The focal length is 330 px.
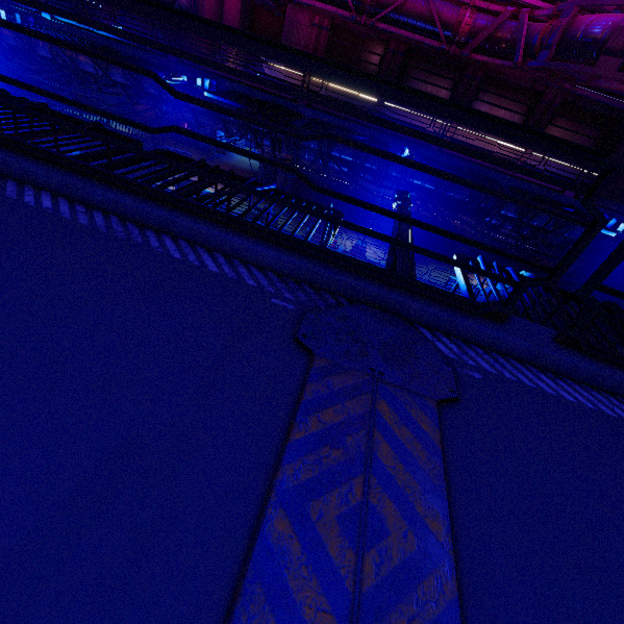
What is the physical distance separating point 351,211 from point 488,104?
11.2 metres

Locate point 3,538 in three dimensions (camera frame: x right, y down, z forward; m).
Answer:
(-0.96, 0.70, 1.03)

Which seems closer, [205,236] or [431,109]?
[431,109]

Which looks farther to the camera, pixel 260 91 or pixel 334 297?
pixel 260 91

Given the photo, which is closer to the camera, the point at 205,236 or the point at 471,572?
the point at 471,572

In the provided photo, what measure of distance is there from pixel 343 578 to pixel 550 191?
1499 cm

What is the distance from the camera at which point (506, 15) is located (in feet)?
52.5

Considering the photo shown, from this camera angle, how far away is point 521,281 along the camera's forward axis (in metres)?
2.55

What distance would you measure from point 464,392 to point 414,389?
0.40 m

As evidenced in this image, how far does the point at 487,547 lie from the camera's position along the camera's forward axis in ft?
4.66

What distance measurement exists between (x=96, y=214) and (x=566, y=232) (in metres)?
16.3

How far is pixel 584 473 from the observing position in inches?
74.6

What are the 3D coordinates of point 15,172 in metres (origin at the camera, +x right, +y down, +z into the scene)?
(-2.43, -1.14, 2.71)

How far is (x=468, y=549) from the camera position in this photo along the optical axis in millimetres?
1391

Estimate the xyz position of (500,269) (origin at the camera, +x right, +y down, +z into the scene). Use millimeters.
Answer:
(2714, -613, 4822)

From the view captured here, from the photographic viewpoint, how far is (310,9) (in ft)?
68.5

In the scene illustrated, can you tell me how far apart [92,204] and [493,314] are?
11.1 feet

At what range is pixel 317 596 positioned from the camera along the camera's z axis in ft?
3.64

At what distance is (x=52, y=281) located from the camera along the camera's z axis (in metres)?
1.94

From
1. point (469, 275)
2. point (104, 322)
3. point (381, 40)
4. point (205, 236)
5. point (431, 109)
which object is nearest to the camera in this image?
point (104, 322)

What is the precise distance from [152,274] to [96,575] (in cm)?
167

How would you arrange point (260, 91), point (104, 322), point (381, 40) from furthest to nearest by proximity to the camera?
point (381, 40) → point (260, 91) → point (104, 322)

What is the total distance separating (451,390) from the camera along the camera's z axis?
2.09 metres
